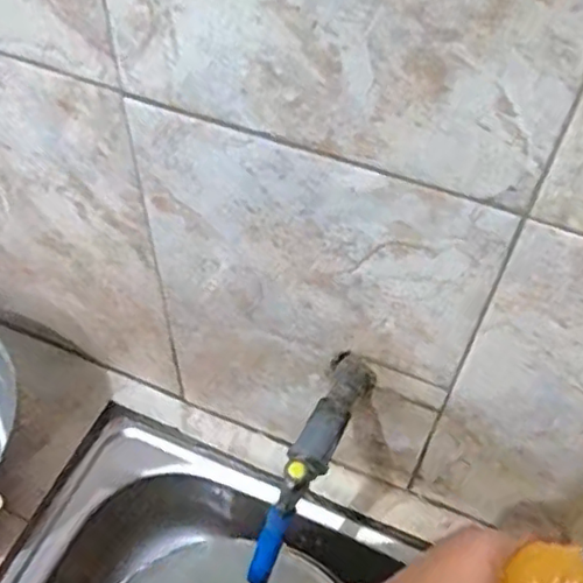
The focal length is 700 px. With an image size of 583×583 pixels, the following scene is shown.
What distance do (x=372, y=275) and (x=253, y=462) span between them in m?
0.34

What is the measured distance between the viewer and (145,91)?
42.4cm

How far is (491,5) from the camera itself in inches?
11.99

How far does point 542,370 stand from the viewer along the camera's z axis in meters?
0.47

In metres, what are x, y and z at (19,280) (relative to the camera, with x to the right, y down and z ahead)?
(-0.280, -0.011, 0.715)

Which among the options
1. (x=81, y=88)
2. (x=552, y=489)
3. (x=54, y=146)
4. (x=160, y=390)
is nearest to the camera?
(x=81, y=88)

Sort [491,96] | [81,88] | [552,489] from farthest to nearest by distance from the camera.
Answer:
[552,489]
[81,88]
[491,96]

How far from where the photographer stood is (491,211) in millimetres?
388

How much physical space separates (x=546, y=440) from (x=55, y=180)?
424 mm

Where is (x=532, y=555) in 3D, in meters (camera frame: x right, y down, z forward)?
(0.139, 0.153, 0.404)

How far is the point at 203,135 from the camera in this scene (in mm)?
431

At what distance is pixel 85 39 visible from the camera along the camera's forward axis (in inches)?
16.38

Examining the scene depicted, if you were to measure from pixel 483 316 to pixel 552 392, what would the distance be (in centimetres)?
8.2

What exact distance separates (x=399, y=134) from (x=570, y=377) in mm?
207

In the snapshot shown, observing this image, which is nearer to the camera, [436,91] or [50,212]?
[436,91]

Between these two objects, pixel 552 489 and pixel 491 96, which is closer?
pixel 491 96

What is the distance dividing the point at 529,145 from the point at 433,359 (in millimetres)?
207

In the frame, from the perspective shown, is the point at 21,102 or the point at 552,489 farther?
the point at 552,489

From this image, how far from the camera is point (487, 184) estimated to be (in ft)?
1.23

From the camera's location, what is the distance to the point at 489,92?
1.097ft

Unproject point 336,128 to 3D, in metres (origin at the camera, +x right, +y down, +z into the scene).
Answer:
(0.025, -0.090, 0.389)

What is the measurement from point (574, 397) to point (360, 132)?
24.0 cm

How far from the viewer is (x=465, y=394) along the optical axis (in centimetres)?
52.9
